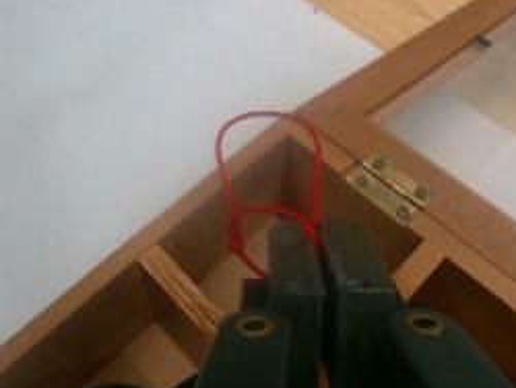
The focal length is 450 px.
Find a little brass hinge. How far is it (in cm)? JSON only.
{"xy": [380, 182], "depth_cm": 14.0}
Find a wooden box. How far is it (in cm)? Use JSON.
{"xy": [124, 331], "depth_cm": 15.6}
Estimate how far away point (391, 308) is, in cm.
7.7
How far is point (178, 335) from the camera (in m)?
0.168
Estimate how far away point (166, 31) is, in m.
0.249
